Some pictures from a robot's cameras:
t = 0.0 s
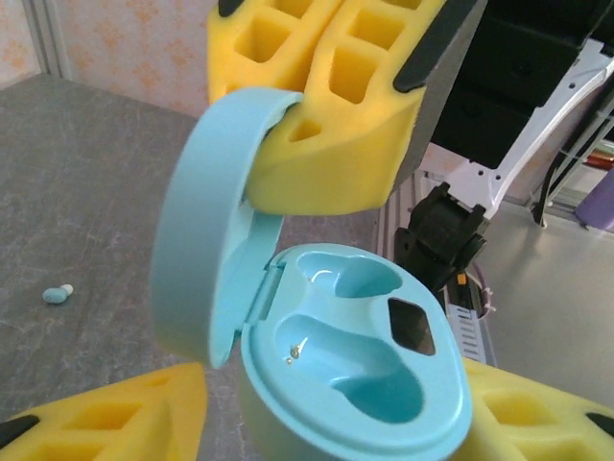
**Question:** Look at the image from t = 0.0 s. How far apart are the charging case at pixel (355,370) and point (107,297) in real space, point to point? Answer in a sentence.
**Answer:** It comes to 41.4 centimetres.

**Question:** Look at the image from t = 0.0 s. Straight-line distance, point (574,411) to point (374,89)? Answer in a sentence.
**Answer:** I get 6.8 centimetres.

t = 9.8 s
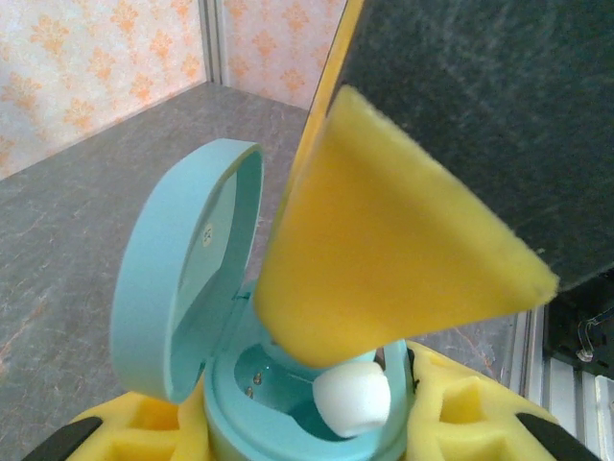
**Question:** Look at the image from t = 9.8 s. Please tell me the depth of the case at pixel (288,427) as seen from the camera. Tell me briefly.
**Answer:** Estimated at 6.4 centimetres.

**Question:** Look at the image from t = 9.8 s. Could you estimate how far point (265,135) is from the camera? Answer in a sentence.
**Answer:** It's roughly 69.8 centimetres from the lens.

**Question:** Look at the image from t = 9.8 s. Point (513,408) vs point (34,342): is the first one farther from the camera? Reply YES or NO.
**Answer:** NO

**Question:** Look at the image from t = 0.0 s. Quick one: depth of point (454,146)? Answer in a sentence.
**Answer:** It's 14.0 centimetres away.

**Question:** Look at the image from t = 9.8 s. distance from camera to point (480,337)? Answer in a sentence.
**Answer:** I'd say 40.8 centimetres.

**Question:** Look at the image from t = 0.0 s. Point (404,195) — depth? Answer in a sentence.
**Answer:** That's 69.4 centimetres.

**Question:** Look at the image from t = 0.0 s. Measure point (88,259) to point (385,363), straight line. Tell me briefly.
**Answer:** ~46.3 centimetres

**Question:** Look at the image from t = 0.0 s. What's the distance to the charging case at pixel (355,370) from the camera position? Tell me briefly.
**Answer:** Roughly 7.3 centimetres from the viewpoint.

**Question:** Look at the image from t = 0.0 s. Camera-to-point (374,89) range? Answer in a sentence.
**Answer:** It's roughly 7.4 centimetres from the lens.

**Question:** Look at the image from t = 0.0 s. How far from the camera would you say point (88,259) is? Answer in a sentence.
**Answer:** I'd say 44.7 centimetres.

